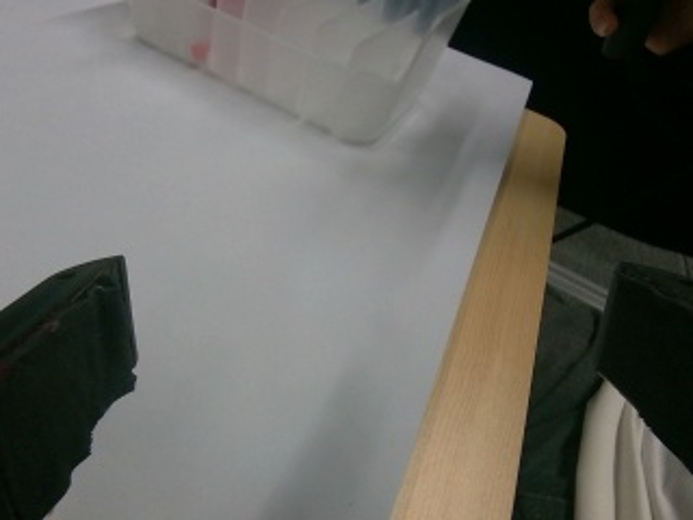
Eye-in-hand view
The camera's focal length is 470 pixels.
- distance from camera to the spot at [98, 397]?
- Roughly 7.8 centimeters.
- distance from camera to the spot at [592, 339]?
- Roughly 32.9 centimeters.
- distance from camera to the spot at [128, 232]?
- Roughly 22.2 centimeters.
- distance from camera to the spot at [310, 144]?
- Roughly 31.8 centimeters.
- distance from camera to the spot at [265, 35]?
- Roughly 30.0 centimeters.
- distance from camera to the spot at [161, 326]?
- Roughly 19.3 centimeters.
